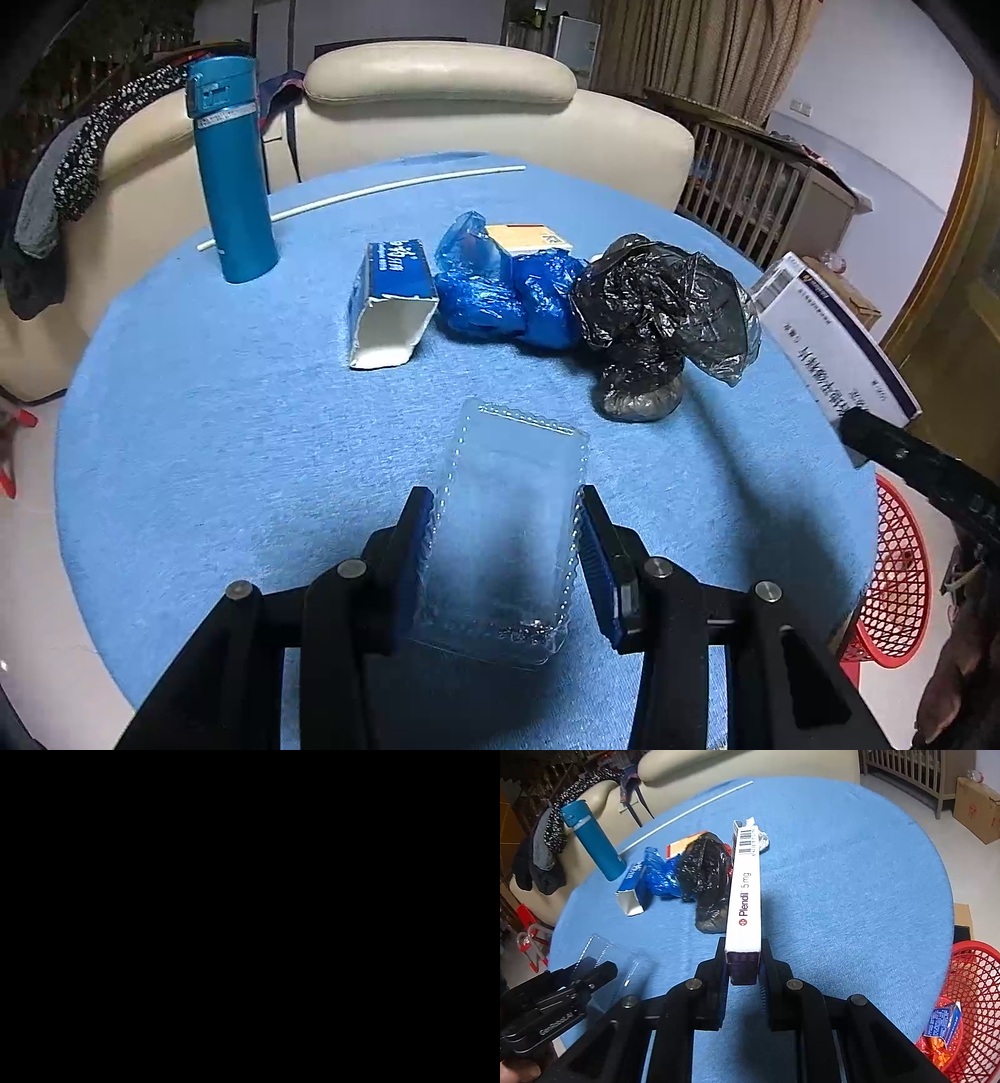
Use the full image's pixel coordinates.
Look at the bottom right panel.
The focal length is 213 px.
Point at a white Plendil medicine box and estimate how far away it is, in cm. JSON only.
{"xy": [744, 892], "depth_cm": 11.9}
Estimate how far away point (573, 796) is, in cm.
69.6
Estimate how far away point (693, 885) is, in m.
0.236
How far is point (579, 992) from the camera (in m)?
0.118
